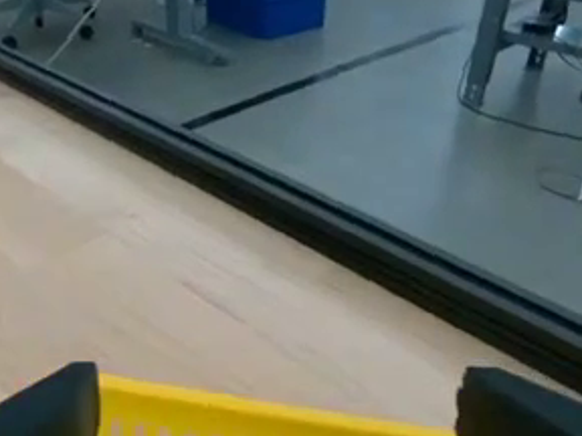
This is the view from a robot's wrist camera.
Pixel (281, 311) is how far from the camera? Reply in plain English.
Pixel (281, 311) sits 28.7cm from the camera.
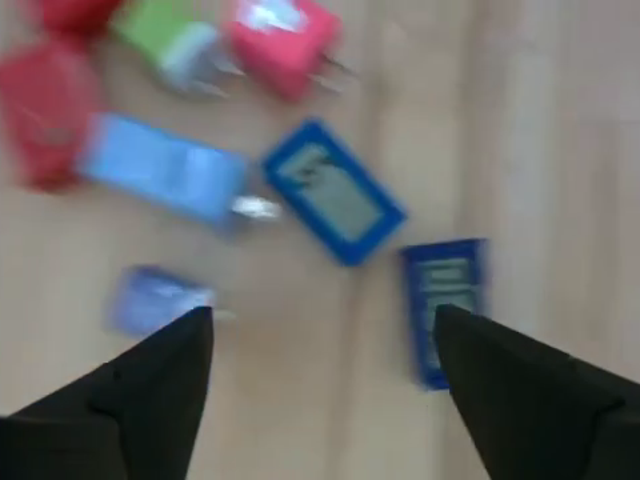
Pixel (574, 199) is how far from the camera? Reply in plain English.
Pixel (574, 199) sits 22.1cm from the camera.
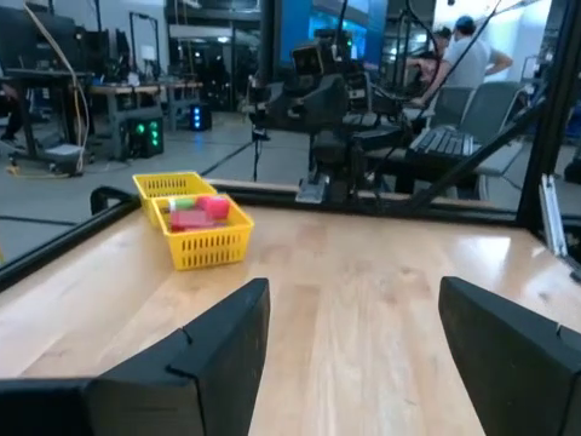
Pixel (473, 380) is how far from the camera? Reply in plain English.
Pixel (473, 380) sits 8.5cm from the camera.
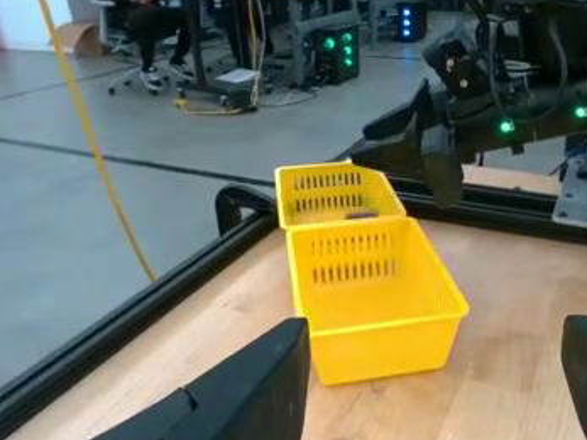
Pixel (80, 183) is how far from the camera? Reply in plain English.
Pixel (80, 183) sits 325.7cm from the camera.
